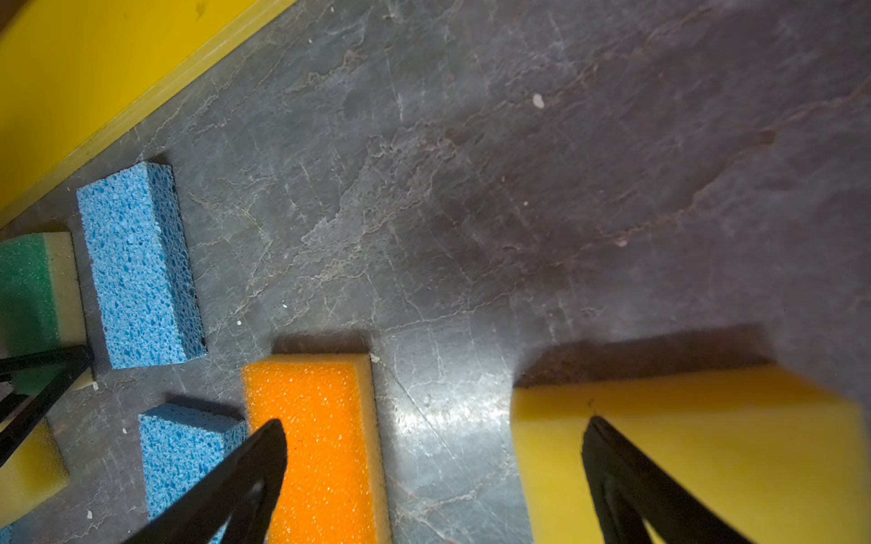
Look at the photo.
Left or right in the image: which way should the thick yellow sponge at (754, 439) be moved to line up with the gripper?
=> Left
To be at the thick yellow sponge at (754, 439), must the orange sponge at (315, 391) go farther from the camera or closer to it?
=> Closer
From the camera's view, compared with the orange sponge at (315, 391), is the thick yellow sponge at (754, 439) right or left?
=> Right
